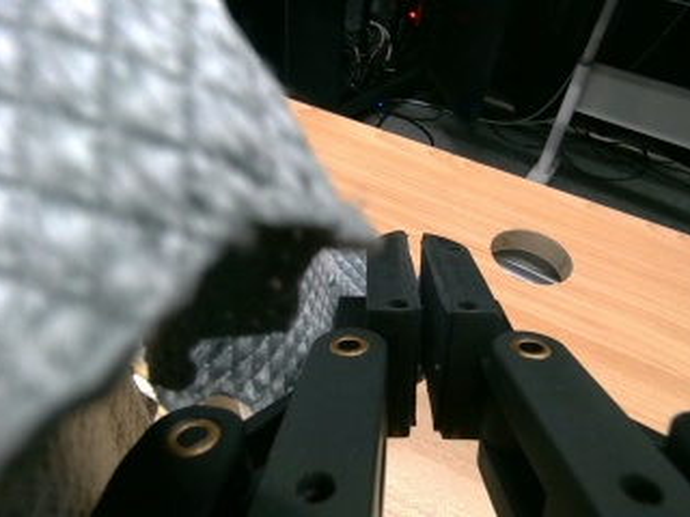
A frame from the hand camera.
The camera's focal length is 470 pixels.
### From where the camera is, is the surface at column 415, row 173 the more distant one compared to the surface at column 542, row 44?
no

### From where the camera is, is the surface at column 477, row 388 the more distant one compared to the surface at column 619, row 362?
no

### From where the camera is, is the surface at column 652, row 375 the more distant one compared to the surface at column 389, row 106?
no

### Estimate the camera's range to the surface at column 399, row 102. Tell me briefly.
About 73.3 inches from the camera.

